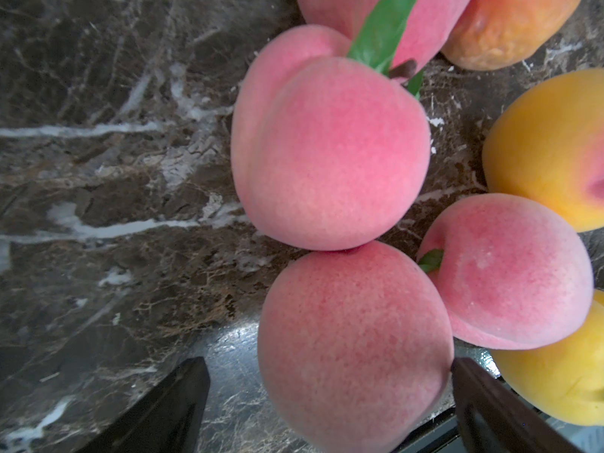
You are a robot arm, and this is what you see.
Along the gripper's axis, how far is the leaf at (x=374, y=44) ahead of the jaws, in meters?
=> 0.031 meters
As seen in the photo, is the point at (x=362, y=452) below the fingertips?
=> yes
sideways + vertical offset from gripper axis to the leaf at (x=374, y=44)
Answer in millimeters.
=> 14 millimeters to the right, 99 millimeters up
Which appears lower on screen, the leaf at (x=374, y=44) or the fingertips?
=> the fingertips
